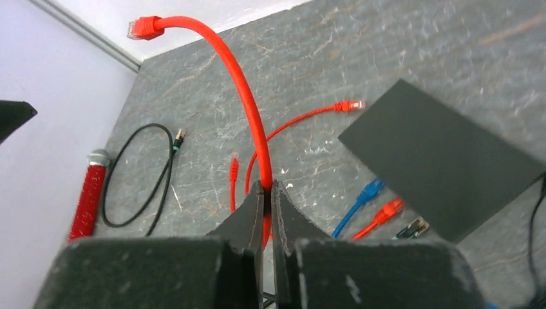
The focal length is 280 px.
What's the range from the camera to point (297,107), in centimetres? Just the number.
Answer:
42.3
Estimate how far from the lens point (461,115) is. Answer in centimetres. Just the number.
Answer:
26.8
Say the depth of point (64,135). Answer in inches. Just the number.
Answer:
28.6
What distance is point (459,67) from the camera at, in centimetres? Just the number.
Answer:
31.2
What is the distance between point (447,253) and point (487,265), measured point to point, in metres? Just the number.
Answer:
0.272
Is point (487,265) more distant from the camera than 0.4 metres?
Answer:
No.
